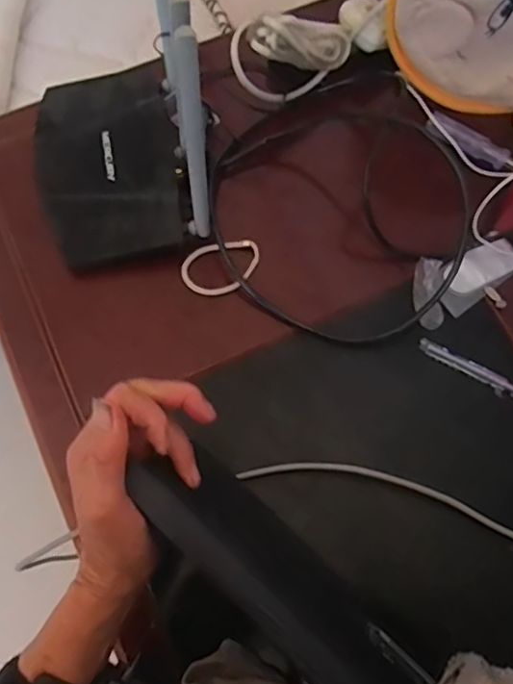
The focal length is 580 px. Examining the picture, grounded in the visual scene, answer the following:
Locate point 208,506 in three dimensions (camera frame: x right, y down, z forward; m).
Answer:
(-0.036, 0.123, 0.431)

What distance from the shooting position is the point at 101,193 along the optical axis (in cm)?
49.1

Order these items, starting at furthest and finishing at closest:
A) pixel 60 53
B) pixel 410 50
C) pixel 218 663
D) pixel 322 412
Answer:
pixel 60 53 → pixel 410 50 → pixel 322 412 → pixel 218 663

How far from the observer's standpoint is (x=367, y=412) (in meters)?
0.472

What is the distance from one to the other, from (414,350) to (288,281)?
122mm

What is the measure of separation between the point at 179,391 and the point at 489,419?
27.5cm

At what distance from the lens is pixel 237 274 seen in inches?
19.54

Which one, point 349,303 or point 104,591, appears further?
point 349,303

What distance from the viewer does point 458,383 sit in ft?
1.574

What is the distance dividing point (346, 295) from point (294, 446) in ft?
0.478

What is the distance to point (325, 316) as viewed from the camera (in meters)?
0.495

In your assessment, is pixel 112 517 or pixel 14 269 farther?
pixel 14 269

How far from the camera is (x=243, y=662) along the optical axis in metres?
0.392

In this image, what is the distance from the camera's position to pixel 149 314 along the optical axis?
19.13 inches

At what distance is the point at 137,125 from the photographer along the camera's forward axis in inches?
19.91

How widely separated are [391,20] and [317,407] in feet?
1.098

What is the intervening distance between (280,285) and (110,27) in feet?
2.112

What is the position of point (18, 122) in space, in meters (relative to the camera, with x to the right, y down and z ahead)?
(-0.216, -0.199, 0.528)

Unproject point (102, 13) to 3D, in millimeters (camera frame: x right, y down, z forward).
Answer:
(-240, -512, 911)

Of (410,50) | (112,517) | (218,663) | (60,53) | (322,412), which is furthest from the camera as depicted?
(60,53)

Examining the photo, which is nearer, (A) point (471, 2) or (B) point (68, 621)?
(B) point (68, 621)

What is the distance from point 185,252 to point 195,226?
24mm

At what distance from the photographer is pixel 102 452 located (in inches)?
10.98
